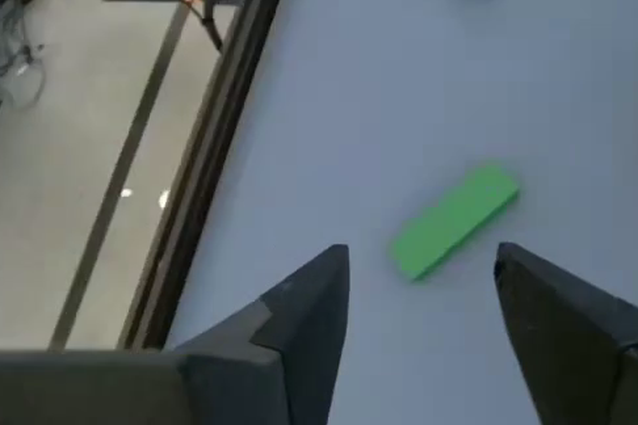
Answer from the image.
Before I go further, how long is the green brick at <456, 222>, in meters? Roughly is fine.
Best guess, 0.08 m.
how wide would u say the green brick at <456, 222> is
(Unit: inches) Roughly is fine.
It measures about 1 in.
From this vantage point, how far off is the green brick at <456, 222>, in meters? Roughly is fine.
Maybe 0.22 m.
